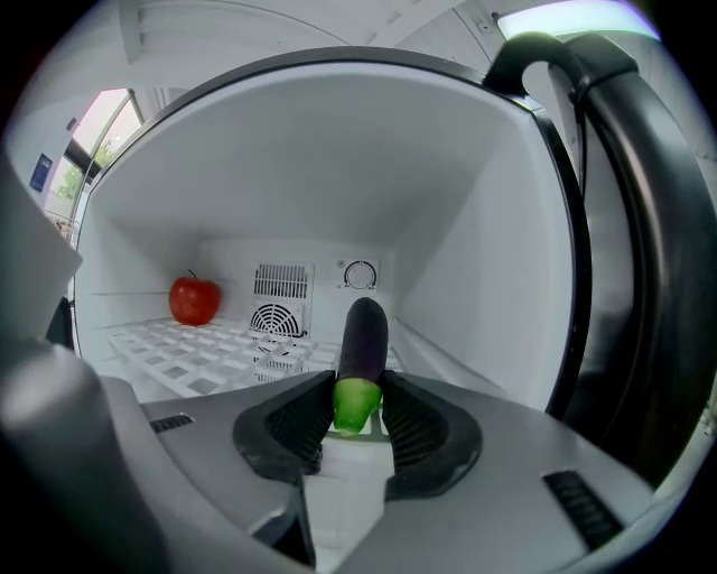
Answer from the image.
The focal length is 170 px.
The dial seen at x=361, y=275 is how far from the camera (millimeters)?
The depth is 239 millimeters.
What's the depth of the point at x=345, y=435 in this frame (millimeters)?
It's roughly 81 millimeters from the lens.
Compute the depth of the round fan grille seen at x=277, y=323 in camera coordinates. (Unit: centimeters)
23.0 centimeters or so.
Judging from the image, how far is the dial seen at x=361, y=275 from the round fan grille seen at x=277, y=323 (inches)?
Estimated: 5.6 inches.
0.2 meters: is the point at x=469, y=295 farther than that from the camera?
No
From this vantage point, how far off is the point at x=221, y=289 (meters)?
That's 0.241 meters.
